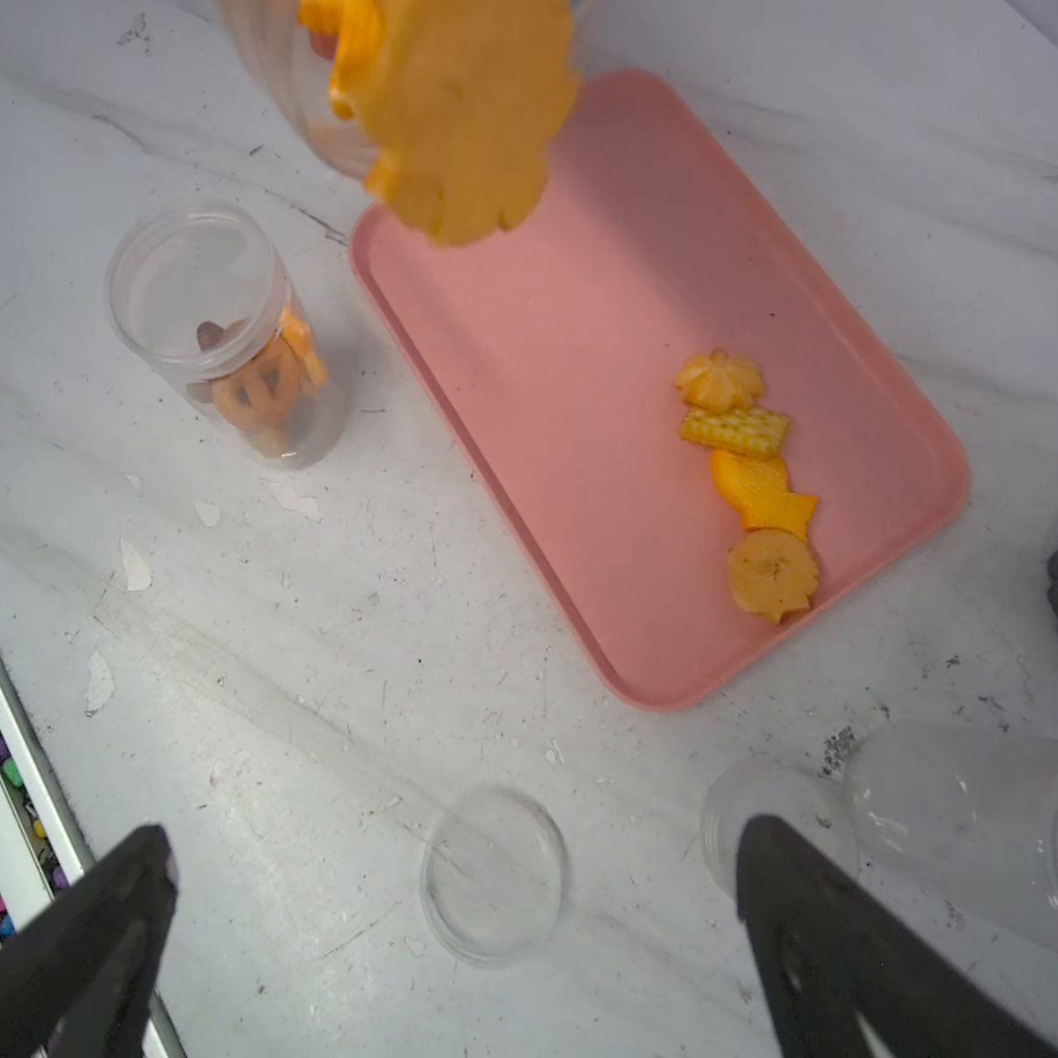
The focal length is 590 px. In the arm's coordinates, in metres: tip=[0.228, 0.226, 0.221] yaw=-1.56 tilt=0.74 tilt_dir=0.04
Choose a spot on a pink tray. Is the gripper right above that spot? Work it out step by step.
Pink tray: at (547, 324)
Where the gripper would land: (465, 748)
Gap right in the image ≈ 0.045 m
Gap up in the image ≈ 0.214 m
Image right, in the arm's axes = (cos(yaw), sin(yaw)) = (cos(-1.56), sin(-1.56)) = (0.011, -1.000)
Image up, in the arm's axes = (-sin(yaw), cos(yaw)) = (1.000, 0.011)
Move = gap right · image right + gap up · image up = 0.045 · (0.011, -1.000) + 0.214 · (1.000, 0.011) = (0.214, -0.043) m
New position = tip + move = (0.228, 0.226) + (0.214, -0.043) = (0.442, 0.183) m
Distance to move = √(0.214² + (-0.043)²) = 0.218 m
Lined up (within 0.02 m)? 0.218 ≥ 0.02, so no
